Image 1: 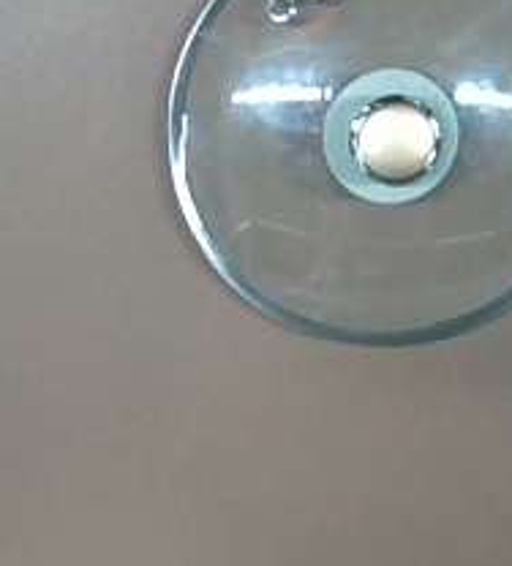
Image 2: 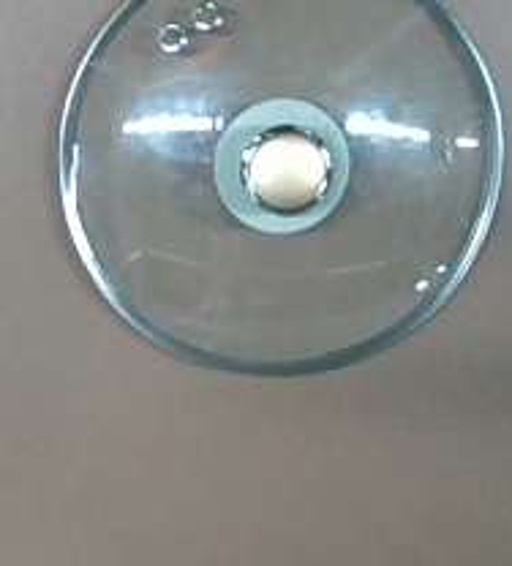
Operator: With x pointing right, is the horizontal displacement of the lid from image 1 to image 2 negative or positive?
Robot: negative
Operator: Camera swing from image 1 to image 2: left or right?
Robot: right
